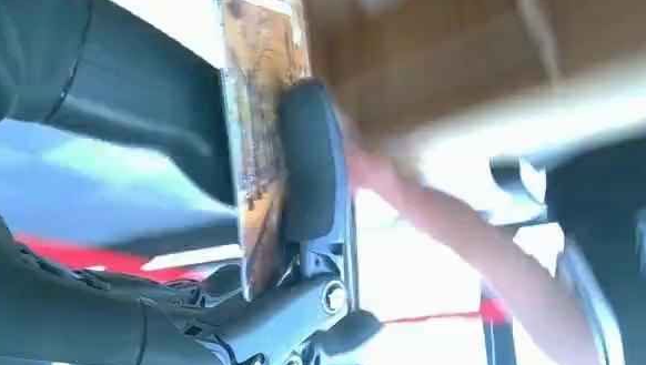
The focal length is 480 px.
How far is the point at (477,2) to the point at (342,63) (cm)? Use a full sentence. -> distance from the point at (477,2) to the point at (342,63) is roughly 6.2 cm
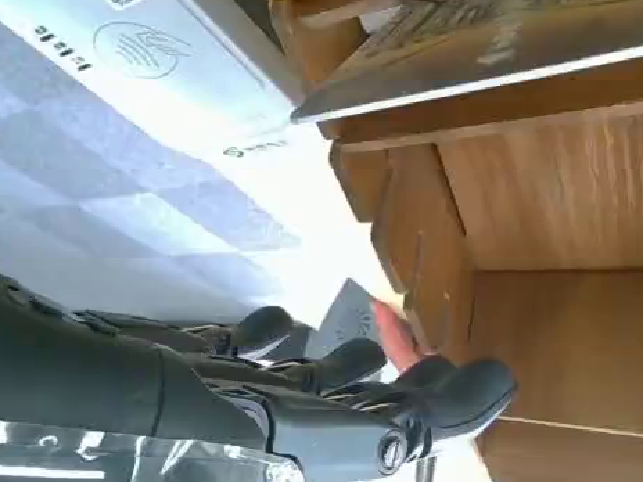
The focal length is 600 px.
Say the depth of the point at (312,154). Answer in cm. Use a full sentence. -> Relative to the camera, the point at (312,154) sits at a depth of 26.6 cm.
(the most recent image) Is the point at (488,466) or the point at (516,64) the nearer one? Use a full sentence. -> Of the point at (516,64) and the point at (488,466), the one nearer the lens is the point at (516,64).
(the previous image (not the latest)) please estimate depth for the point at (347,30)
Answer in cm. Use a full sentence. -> Seen from the camera, the point at (347,30) lies at a depth of 22.8 cm.
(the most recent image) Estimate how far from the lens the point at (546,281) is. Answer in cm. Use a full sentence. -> The distance from the camera to the point at (546,281) is 20.2 cm.
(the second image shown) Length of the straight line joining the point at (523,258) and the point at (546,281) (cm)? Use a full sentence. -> The point at (523,258) and the point at (546,281) are 1.1 cm apart.
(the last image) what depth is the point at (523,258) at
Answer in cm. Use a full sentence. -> From where the picture was taken, the point at (523,258) is about 20.5 cm away.
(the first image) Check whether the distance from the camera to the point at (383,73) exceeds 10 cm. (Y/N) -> Y.
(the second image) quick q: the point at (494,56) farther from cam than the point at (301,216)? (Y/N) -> N.
